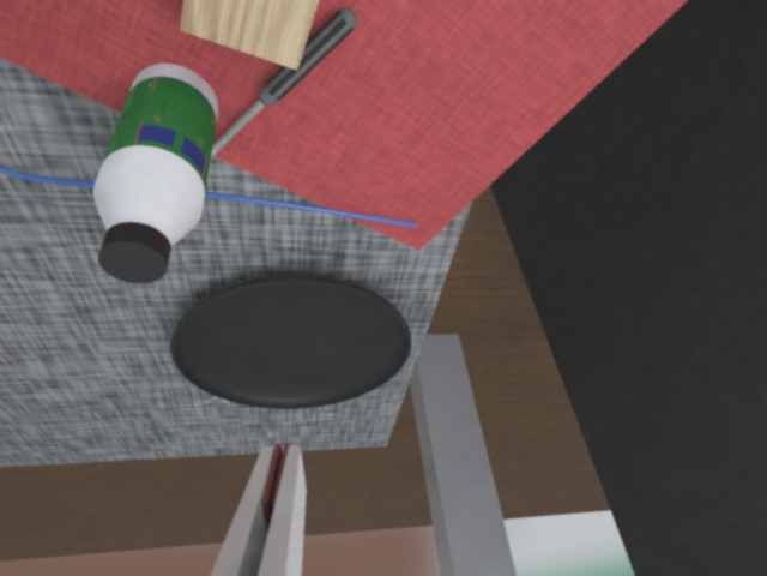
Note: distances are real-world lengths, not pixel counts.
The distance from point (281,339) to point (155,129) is 0.307 metres.
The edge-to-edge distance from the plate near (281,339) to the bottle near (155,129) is 0.131 metres.
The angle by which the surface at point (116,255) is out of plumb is 90°.
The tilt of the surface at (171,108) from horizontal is 90°.
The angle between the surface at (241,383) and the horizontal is 25°.
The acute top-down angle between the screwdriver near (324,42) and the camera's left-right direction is 40°.
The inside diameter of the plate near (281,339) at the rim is 0.239 metres.
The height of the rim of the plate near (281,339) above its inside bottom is 0.021 metres.
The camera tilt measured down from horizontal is 39°.
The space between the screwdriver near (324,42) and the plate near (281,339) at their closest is 0.118 metres.
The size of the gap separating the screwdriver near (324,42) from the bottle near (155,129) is 0.005 metres.
